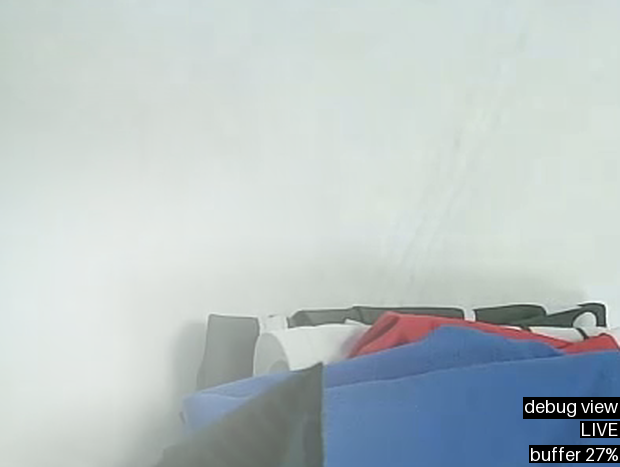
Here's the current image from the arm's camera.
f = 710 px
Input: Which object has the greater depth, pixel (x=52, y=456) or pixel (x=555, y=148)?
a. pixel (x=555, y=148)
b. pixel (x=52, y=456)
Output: a.
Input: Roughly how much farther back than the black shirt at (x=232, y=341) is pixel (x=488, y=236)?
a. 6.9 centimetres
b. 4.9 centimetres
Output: b.
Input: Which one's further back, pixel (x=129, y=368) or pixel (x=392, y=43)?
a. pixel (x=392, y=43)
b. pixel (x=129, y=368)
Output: a.
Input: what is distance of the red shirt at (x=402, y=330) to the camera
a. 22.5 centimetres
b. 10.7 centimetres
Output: a.
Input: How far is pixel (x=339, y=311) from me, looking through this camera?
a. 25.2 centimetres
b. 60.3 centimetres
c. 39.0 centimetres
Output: a.
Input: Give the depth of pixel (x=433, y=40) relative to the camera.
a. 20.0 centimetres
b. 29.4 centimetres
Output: b.
